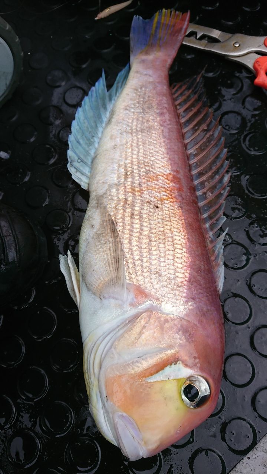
the fish at pixel 150,245 real-world length	350 mm
